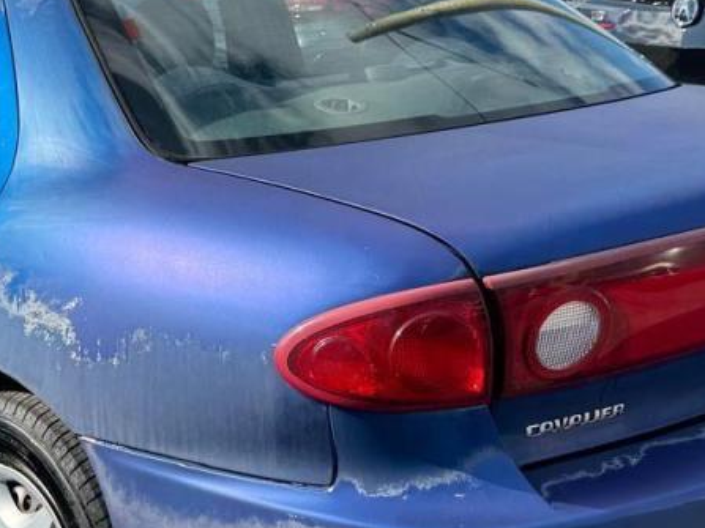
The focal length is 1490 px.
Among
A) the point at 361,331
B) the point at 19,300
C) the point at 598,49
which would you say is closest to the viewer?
the point at 361,331

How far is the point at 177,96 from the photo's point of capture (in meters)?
2.73

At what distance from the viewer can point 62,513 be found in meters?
2.58

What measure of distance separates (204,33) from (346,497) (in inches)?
42.2

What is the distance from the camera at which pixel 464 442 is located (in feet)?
7.33

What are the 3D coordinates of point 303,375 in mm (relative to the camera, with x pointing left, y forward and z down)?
(73, 2202, 166)

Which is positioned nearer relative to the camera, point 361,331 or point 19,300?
point 361,331

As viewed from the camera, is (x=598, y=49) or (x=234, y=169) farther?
(x=598, y=49)

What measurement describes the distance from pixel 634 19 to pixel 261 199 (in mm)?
4266

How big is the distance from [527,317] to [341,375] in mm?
294

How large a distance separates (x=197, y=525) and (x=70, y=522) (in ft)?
1.16

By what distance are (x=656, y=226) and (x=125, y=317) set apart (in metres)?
0.86

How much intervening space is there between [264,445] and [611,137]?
93 centimetres

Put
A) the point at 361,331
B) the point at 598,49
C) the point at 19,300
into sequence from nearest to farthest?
the point at 361,331
the point at 19,300
the point at 598,49

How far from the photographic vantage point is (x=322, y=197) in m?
2.39

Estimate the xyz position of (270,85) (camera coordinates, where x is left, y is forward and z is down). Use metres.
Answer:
(0.16, 2.82, -0.34)

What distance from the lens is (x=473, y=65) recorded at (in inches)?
121

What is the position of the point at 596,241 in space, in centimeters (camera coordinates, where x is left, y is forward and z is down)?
(-37, 232, -3)

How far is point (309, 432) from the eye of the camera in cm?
222

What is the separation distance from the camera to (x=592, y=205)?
2.38 metres

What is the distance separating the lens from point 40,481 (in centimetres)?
261

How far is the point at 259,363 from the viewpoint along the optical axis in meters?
2.23
